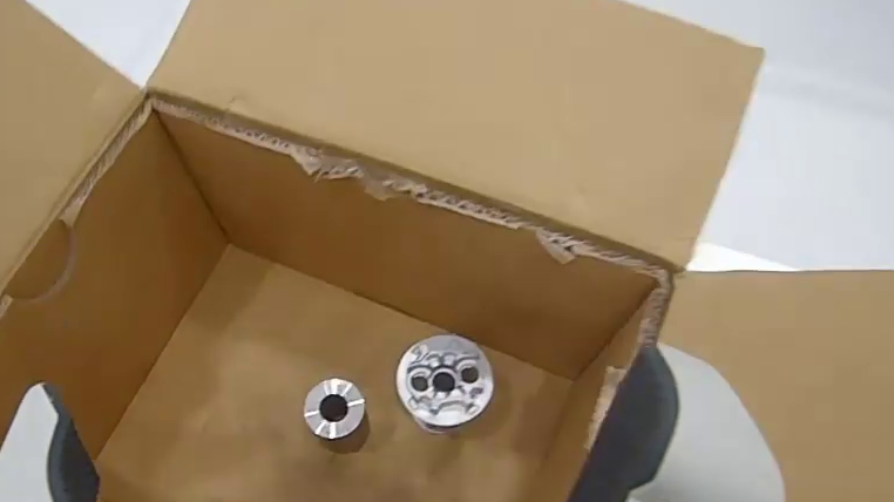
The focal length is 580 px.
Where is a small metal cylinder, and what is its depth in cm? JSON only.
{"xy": [332, 407], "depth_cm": 36.1}
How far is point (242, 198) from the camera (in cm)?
38.3
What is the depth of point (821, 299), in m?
0.224
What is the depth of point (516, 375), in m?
0.401
